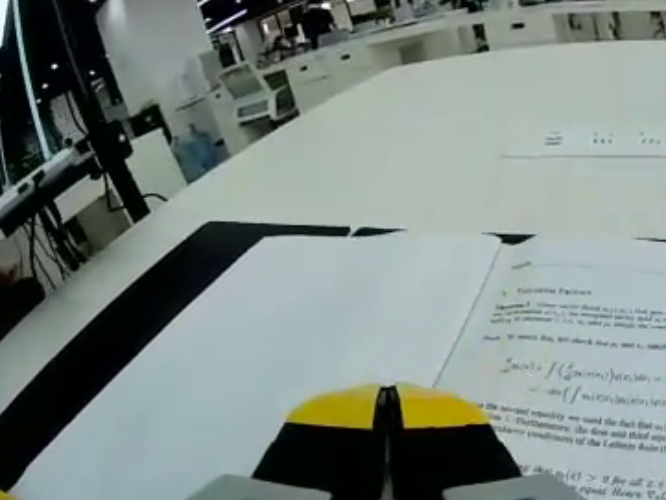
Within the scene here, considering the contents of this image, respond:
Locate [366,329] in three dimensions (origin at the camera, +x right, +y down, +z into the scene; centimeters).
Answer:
(1.4, 3.5, 16.9)

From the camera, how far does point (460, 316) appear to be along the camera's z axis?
5.93 inches

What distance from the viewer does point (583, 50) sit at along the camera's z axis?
21.02 inches

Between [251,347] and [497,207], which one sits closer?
[251,347]

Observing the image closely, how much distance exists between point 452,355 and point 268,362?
0.280ft

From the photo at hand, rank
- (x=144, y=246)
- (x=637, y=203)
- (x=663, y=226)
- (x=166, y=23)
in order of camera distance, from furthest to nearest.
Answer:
(x=166, y=23)
(x=144, y=246)
(x=637, y=203)
(x=663, y=226)

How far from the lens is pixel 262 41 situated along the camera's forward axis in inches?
194.14

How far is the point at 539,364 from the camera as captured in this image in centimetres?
11.5

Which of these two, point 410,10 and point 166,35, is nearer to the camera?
point 166,35

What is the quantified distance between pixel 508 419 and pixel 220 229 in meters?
0.301

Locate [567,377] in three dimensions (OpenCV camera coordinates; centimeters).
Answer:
(7.4, 4.3, 10.6)

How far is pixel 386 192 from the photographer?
0.295 m

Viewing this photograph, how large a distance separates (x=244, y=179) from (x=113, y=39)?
16.409 ft

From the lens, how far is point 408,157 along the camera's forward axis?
1.129 feet

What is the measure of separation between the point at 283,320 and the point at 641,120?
0.333m

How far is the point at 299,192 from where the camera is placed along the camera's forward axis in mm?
358

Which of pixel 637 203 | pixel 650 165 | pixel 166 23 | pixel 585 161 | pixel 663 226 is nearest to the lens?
pixel 663 226

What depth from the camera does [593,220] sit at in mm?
177

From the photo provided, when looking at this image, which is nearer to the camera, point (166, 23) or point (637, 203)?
point (637, 203)

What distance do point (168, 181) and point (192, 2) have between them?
353.7cm

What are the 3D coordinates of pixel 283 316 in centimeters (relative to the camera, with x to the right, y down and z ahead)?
(-2.7, 3.5, 20.3)

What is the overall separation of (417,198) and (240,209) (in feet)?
0.609

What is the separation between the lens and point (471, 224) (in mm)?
219
